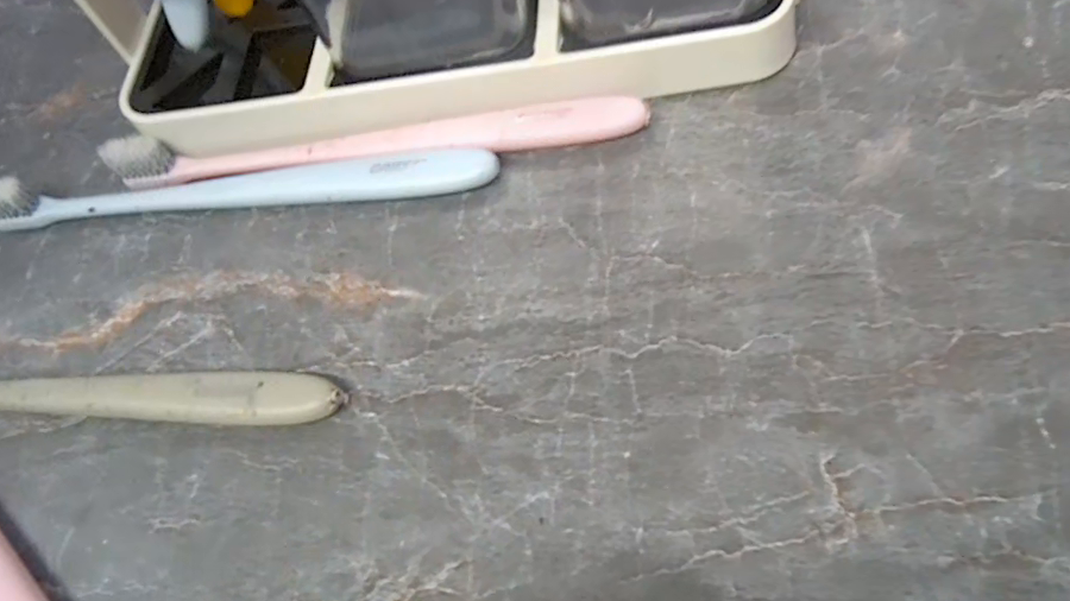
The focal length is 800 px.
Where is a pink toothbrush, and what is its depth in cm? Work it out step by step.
Pixel: (589, 119)
Opposite edges: (106, 165), (647, 120)
Apparent size = √((647 − 106)² + (165 − 120)²) = 543 px
Actual size ≈ 18.4 cm
Depth = focal length × actual size ÷ apparent size = 800 × 18.4 ÷ 543 = 27.1 cm
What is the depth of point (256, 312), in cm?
24.9
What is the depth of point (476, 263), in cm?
24.5
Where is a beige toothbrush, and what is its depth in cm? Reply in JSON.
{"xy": [200, 397], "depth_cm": 22.9}
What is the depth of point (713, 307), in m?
0.225
